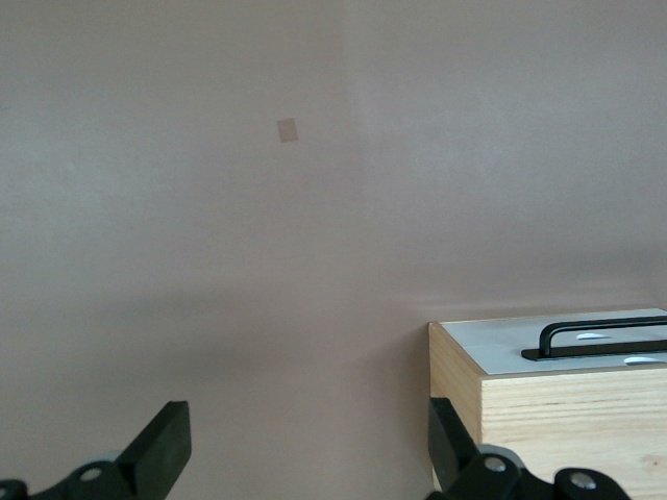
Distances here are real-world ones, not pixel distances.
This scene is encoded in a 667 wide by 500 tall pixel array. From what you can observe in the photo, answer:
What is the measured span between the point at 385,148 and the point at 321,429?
1.366 ft

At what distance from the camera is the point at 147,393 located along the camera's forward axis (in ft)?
1.915

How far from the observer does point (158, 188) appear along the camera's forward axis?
550 mm

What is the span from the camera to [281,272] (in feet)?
1.860

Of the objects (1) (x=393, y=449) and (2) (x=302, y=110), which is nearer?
(2) (x=302, y=110)

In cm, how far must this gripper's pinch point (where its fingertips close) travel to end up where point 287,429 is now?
47.8

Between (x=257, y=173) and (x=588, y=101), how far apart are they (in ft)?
1.518

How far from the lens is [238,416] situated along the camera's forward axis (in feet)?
1.938

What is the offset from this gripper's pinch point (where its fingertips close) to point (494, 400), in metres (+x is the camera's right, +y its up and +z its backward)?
(0.158, -0.075, -0.213)

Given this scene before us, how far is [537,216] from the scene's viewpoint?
1.856 feet

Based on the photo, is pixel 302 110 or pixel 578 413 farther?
pixel 302 110

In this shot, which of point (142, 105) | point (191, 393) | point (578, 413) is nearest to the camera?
point (578, 413)

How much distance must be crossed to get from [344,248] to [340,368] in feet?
0.573

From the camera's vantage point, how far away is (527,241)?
0.569 meters

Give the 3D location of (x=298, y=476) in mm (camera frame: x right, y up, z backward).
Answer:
(-57, -335, -604)

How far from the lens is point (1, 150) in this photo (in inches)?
21.24

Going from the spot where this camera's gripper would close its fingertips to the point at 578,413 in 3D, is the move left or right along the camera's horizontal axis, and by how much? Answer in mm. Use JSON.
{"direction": "right", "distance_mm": 240}

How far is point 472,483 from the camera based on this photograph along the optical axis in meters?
0.096

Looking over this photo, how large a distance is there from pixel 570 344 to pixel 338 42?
1.528ft

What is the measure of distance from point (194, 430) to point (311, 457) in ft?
0.582

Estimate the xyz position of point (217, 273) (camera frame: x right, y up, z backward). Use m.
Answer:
(-0.167, -0.026, -0.565)

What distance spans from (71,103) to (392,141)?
0.433 meters

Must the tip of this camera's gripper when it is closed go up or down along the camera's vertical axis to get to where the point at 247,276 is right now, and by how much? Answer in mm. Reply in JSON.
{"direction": "up", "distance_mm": 31}

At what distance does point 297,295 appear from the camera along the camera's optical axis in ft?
1.874

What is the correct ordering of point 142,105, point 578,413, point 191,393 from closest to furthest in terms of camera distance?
point 578,413
point 142,105
point 191,393

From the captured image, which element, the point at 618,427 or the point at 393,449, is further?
the point at 393,449

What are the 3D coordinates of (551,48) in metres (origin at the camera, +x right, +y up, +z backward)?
(0.290, 0.278, -0.539)
